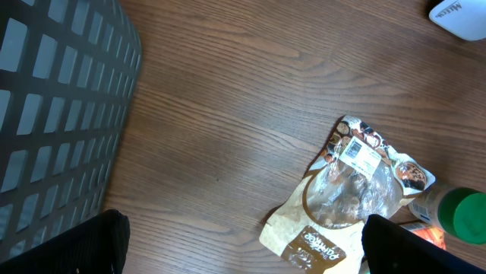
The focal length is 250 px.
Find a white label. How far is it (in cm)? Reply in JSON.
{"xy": [360, 157], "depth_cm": 34.6}
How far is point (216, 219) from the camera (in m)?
0.374
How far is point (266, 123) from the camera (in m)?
0.369
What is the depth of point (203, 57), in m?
0.360
